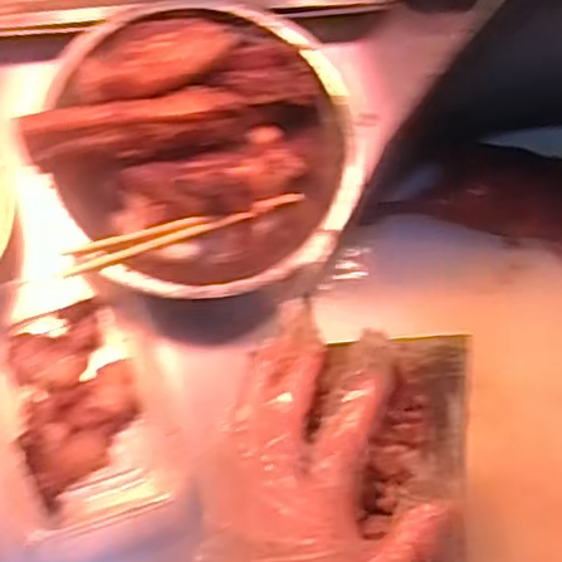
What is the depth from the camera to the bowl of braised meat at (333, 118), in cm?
54.4
